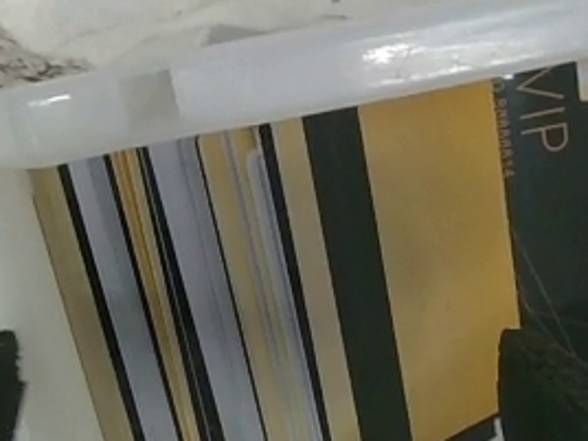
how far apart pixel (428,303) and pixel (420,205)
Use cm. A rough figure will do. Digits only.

2

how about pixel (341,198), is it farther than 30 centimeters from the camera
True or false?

False

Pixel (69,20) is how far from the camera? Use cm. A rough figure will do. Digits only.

18

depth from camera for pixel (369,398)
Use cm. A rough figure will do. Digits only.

17

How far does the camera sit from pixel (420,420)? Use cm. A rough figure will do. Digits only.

18

